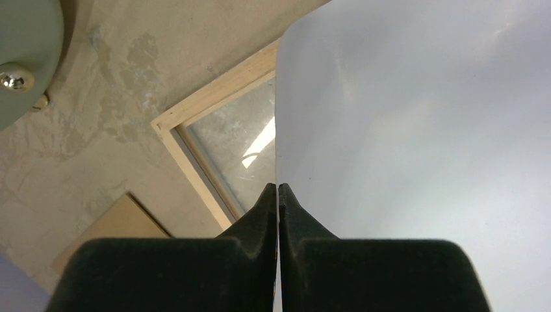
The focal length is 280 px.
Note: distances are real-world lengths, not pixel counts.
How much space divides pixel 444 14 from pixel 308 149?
4.72 inches

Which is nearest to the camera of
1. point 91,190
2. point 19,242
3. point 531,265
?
point 531,265

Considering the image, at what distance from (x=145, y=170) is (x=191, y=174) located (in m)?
0.08

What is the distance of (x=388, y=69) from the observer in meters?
0.19

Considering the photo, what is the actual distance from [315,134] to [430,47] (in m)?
0.09

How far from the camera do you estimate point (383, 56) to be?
18.5 cm

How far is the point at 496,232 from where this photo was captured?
0.22 meters

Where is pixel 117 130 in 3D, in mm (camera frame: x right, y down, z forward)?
(-171, -32, 293)

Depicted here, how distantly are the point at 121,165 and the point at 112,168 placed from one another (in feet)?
0.06

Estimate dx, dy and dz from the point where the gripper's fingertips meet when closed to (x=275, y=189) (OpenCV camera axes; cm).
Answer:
(-0.1, -0.2, -1.7)

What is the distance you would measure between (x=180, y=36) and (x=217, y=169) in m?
0.12

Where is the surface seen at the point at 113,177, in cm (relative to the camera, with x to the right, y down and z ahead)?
(-19.7, 2.0, 32.9)

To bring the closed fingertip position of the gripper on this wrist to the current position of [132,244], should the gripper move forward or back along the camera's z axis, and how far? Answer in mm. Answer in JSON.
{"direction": "back", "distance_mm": 115}

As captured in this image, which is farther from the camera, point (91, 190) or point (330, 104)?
point (91, 190)

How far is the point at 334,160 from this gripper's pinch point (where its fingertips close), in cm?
8.6

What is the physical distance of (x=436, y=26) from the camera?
169mm

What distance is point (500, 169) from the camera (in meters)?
0.20

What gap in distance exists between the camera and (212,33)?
0.711 feet

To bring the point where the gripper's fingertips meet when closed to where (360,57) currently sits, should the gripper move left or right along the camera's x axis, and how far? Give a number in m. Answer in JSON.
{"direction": "right", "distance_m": 0.055}

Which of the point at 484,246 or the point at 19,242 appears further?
the point at 19,242

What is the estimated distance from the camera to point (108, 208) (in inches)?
14.16

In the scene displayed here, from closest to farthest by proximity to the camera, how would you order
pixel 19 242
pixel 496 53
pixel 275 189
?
pixel 275 189 < pixel 496 53 < pixel 19 242

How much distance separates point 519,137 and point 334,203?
134 mm

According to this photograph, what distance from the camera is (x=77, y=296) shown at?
30 mm

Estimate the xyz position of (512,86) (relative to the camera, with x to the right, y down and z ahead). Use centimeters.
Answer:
(14.3, -4.6, 17.3)

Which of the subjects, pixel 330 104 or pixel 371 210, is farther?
pixel 371 210

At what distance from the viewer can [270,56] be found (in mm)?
195
